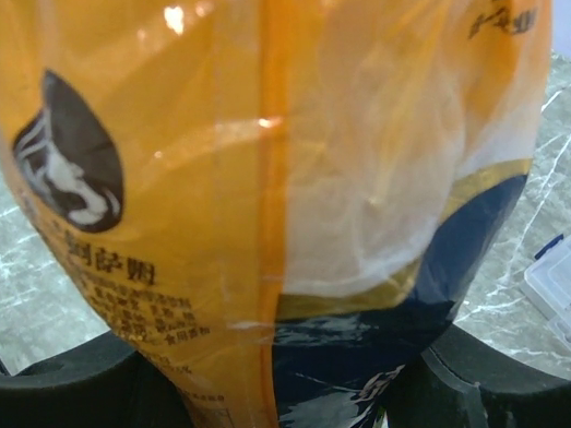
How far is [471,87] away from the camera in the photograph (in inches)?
2.44

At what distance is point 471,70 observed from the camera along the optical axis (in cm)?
6.1

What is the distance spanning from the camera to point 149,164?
5.6 centimetres

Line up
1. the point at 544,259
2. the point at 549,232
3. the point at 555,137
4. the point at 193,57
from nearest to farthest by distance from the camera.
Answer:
1. the point at 193,57
2. the point at 544,259
3. the point at 549,232
4. the point at 555,137

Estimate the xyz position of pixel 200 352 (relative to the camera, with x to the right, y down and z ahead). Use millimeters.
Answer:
(-12, 20, 68)

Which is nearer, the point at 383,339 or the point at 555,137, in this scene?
the point at 383,339

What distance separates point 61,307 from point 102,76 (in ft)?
1.68

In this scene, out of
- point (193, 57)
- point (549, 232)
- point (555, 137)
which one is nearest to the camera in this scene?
point (193, 57)

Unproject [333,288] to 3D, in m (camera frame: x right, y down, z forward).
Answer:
(0.006, 0.010, 0.061)

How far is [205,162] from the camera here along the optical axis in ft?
0.18

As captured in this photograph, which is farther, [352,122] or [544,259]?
[544,259]

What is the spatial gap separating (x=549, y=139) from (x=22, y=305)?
607 mm

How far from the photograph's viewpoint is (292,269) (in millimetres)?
59

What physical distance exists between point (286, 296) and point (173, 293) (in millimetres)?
15

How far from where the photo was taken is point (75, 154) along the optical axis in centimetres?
5.9

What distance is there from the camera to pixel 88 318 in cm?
49.7

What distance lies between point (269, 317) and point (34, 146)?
0.04 m

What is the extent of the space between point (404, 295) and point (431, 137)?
0.88 inches

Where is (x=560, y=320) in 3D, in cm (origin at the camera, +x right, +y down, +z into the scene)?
(24.6, 9.5, 40.5)

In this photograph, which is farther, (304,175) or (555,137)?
(555,137)

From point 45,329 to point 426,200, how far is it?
52.4 cm

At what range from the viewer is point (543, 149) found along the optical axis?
1.700ft

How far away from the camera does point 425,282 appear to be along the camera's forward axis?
67 millimetres
